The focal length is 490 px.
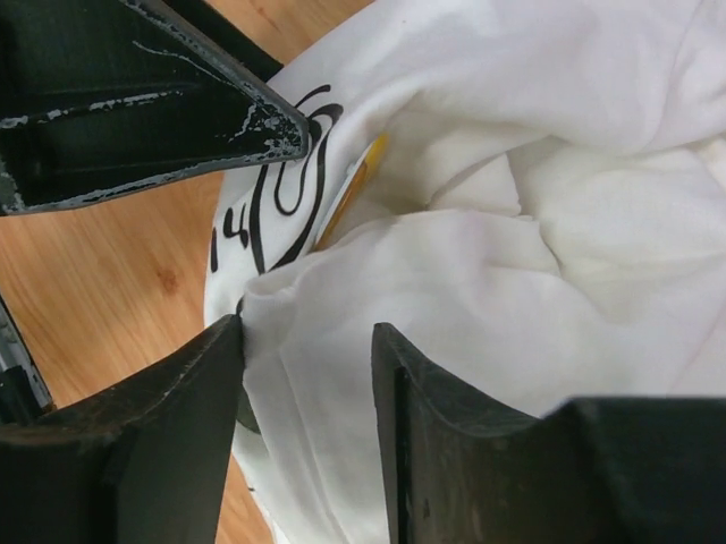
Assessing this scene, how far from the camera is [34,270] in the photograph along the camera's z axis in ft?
0.982

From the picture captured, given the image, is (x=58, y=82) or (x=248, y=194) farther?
(x=248, y=194)

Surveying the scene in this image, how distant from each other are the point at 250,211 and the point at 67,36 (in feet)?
0.209

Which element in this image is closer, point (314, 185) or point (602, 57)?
point (314, 185)

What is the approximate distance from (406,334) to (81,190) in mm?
101

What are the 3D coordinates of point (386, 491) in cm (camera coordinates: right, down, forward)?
(0.5, 5.4, 12.0)

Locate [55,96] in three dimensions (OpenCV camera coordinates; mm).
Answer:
(-77, -44, 115)

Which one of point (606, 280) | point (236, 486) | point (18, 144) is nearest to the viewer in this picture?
point (18, 144)

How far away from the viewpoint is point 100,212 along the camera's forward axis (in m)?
0.285

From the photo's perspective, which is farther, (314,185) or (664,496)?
(314,185)

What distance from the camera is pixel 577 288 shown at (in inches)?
6.53

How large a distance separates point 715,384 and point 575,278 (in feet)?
0.185

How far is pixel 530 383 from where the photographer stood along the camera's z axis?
156 millimetres

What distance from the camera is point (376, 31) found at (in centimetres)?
16.4

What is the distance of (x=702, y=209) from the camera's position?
0.533ft

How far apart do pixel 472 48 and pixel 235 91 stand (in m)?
0.074

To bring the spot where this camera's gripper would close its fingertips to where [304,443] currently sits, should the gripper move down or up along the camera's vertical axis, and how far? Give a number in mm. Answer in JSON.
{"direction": "down", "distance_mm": 34}

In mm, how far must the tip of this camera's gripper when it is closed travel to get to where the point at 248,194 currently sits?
45

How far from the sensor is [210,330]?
0.133 metres

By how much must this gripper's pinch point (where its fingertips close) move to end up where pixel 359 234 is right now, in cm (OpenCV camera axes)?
(1.6, -2.9, 0.0)

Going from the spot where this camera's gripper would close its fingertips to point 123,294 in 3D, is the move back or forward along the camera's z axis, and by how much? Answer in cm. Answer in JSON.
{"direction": "forward", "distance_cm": 13.0}

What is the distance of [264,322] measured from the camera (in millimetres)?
139

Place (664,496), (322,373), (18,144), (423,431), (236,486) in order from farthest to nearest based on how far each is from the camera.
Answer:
(236,486), (322,373), (18,144), (423,431), (664,496)

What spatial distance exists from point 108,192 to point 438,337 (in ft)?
0.342

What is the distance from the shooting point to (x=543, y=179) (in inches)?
6.93

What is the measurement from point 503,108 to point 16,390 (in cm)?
33.3

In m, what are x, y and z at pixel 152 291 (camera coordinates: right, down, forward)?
(-0.122, 0.012, 0.272)
